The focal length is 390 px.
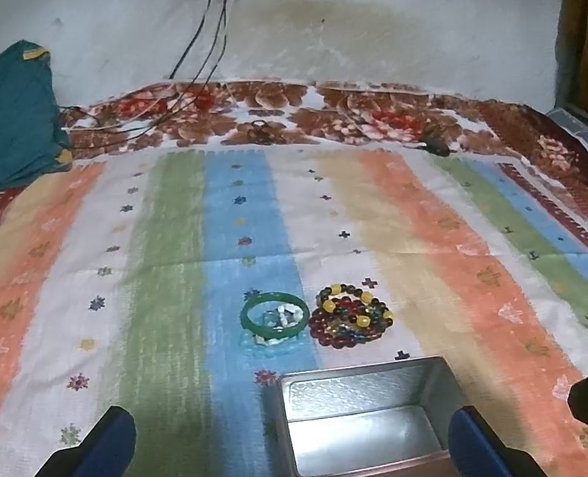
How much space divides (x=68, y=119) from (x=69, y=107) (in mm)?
84

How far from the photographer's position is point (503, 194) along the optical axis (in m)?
0.767

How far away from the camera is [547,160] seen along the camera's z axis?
38.74 inches

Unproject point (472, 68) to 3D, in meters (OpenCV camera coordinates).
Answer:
(0.586, -0.591, 1.113)

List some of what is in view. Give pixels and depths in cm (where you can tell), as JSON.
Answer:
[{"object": "green bangle", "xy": [275, 314]}, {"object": "striped cloth", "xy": [171, 330], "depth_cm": 38.7}]

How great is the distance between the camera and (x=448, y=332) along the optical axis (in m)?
0.409

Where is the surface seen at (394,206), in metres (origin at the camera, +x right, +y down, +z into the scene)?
(0.170, -0.057, 0.648)

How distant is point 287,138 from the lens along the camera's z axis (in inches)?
34.95

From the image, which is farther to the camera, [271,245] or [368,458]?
[271,245]

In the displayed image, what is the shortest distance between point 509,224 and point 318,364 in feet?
1.654

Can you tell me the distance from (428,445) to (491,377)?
0.122 metres

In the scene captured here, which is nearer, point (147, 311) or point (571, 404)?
point (571, 404)

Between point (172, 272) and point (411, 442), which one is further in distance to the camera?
point (172, 272)

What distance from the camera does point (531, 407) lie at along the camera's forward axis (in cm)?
32.0

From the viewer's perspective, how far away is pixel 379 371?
0.293 meters

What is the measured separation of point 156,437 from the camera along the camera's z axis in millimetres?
278

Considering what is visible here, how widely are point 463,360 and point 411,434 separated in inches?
4.72

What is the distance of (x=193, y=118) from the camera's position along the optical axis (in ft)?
3.114
